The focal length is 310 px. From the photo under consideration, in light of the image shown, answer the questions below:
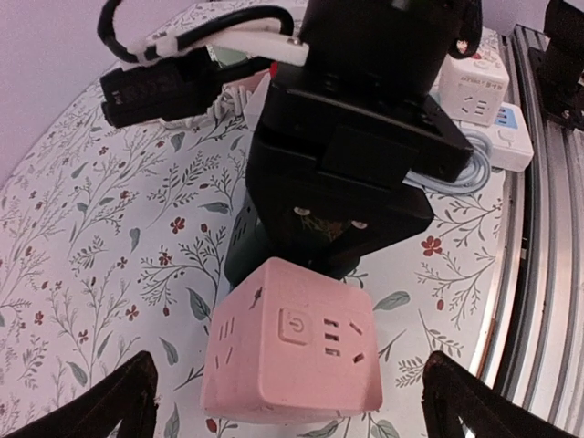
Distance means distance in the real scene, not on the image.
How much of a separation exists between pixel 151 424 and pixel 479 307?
8.83 inches

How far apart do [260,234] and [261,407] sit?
7.7 centimetres

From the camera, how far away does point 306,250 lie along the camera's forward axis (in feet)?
0.451

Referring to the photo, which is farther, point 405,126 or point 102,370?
point 102,370

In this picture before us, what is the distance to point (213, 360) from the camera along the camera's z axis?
127 mm

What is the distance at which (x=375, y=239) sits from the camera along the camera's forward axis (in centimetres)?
11.4

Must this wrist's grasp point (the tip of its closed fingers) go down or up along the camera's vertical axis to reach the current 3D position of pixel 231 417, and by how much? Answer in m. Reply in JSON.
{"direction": "down", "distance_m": 0.038}

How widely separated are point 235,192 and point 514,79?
411mm

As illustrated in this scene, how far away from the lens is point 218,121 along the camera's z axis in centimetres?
35.5

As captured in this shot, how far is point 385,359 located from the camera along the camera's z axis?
195 millimetres

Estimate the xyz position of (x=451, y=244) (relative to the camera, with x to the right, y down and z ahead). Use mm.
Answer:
(132, 24, 231)

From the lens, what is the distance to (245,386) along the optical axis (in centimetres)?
9.3

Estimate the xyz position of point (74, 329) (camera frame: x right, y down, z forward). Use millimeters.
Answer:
(-208, 112, 238)

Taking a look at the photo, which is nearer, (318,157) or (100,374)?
(318,157)

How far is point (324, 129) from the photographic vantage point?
0.080 meters

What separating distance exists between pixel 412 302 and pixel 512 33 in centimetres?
58.8

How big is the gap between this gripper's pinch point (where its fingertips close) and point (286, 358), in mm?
7

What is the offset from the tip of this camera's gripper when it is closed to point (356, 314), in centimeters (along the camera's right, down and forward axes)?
(2.9, -0.9, 3.6)

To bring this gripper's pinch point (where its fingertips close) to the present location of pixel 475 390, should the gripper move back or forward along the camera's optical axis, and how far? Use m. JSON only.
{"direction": "back", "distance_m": 0.027}

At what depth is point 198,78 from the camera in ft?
0.356

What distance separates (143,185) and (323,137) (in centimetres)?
29.3

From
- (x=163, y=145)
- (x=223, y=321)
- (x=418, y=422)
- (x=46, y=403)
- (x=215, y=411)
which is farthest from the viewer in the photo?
(x=163, y=145)

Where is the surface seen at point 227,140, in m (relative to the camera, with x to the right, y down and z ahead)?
(-0.068, -0.081, 0.334)

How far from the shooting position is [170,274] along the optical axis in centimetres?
25.7

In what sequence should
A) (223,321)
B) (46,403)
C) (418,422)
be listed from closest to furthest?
1. (223,321)
2. (418,422)
3. (46,403)

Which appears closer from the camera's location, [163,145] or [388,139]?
[388,139]

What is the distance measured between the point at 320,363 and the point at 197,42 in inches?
4.66
